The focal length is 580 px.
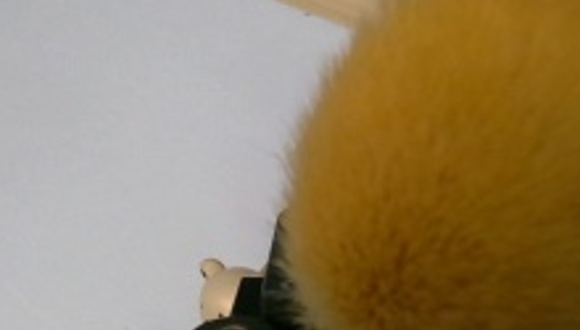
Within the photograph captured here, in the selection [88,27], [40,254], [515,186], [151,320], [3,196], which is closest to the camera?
[515,186]

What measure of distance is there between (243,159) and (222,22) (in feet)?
0.37

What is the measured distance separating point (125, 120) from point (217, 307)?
0.707 feet

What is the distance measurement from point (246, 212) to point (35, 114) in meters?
0.17

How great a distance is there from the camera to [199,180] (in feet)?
1.10

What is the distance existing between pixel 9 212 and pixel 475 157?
1.185 feet

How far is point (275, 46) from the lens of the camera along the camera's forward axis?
376 millimetres

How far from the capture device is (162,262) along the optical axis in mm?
315

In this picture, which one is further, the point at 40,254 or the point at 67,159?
the point at 67,159

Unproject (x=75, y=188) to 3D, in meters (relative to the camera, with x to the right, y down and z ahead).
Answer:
(-0.130, 0.015, 0.356)

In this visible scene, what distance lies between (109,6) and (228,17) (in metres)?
0.10

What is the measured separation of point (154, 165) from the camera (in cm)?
35.0

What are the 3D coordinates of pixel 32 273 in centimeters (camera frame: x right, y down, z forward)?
(-14.6, 6.2, 33.1)

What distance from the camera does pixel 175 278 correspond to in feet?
1.01

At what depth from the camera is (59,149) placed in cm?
37.4

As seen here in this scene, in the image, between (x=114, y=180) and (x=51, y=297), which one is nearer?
(x=51, y=297)

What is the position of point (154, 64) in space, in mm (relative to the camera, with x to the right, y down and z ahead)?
(-89, -66, 392)

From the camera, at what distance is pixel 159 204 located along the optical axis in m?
0.34

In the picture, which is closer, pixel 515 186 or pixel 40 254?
pixel 515 186

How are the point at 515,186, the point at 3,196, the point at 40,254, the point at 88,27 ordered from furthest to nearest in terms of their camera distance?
the point at 88,27 > the point at 3,196 > the point at 40,254 > the point at 515,186

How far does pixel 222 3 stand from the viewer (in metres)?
0.41

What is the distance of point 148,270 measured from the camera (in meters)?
0.31

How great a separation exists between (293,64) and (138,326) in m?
0.18
